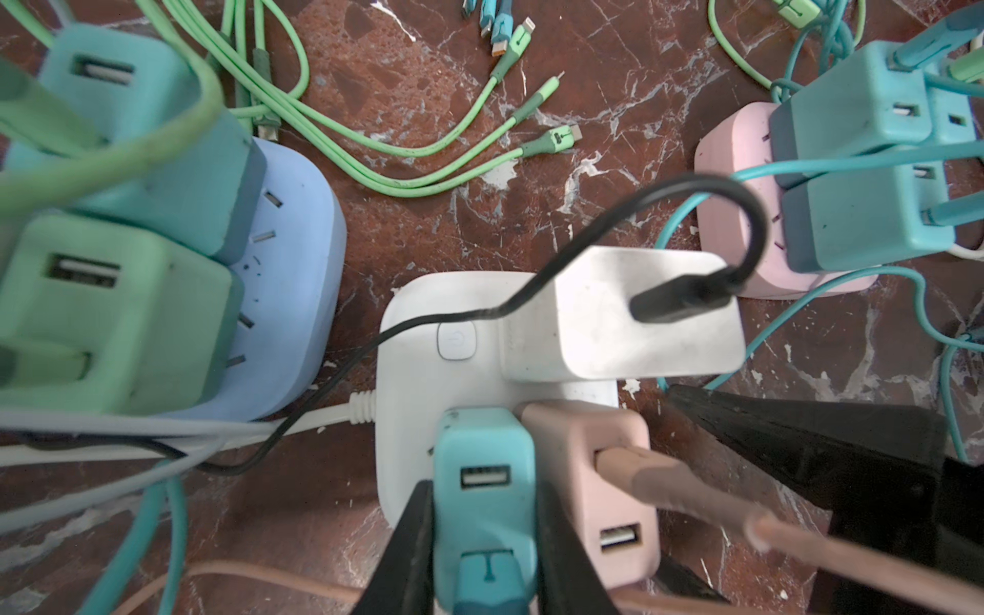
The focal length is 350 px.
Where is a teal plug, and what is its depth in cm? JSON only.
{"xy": [485, 480], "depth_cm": 8.3}
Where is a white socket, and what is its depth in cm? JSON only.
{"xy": [416, 383], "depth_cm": 13.0}
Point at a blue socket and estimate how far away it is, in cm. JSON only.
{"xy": [298, 278], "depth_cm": 12.5}
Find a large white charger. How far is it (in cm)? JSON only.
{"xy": [623, 313], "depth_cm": 8.7}
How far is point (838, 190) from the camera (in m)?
0.15
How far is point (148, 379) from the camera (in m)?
0.08
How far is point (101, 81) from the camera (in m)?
0.08
